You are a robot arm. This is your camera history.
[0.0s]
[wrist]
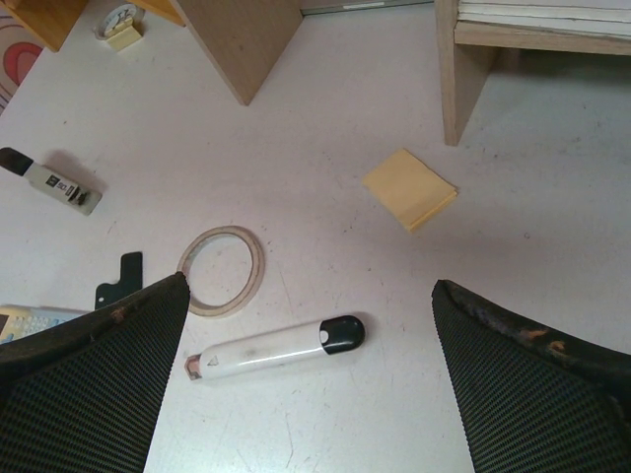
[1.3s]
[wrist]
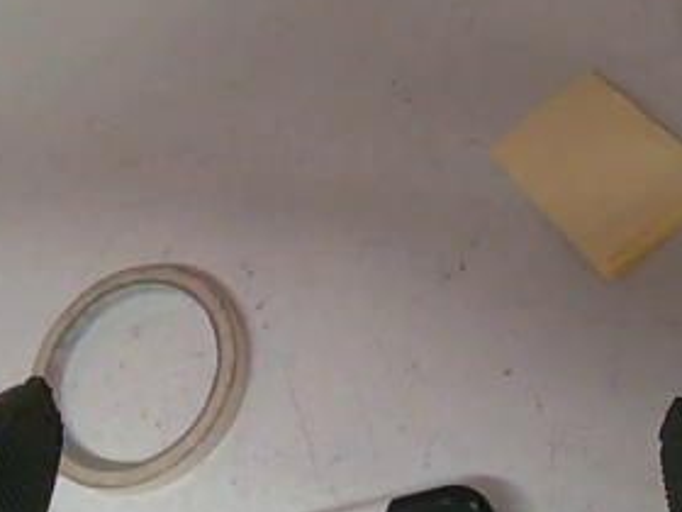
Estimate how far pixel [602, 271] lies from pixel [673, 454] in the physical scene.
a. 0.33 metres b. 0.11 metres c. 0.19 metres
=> c
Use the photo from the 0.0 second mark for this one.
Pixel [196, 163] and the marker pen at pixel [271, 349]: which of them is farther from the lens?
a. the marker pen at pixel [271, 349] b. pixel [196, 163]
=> b
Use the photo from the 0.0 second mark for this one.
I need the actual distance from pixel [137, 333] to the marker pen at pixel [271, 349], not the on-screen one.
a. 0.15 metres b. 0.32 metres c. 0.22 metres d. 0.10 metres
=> c
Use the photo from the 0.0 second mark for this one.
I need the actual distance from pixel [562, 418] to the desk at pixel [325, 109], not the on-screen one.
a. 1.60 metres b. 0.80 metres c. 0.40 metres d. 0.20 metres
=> c
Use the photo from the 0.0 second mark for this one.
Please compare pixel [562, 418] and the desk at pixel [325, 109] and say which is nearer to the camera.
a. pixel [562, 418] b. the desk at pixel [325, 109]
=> a
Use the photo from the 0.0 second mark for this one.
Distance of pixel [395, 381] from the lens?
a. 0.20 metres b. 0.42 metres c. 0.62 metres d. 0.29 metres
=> d
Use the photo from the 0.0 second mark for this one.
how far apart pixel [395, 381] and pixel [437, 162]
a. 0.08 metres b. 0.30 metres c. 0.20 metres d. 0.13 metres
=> c
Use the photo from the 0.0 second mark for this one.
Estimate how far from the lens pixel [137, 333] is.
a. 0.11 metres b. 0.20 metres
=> a
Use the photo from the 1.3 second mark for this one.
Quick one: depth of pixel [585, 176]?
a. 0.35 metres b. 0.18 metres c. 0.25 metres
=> a
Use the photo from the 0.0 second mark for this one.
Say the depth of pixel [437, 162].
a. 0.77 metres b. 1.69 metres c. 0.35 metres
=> c
